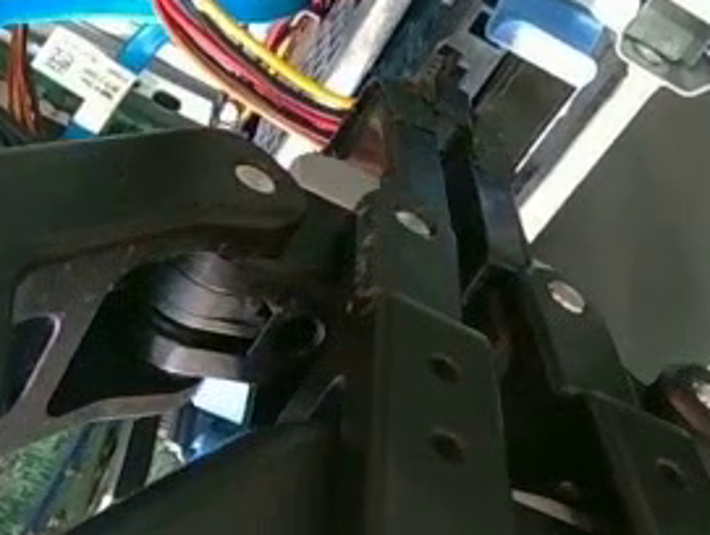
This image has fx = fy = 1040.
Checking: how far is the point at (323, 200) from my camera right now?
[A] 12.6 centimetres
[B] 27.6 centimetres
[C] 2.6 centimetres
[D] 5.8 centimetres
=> A
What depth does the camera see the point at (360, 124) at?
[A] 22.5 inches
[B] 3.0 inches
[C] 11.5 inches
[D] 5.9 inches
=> D
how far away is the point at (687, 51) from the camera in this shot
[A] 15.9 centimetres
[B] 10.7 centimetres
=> A
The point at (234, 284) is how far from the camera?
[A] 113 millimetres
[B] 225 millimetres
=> A
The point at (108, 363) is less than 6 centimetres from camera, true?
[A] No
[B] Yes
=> A
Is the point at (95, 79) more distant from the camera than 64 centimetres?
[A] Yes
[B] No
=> B
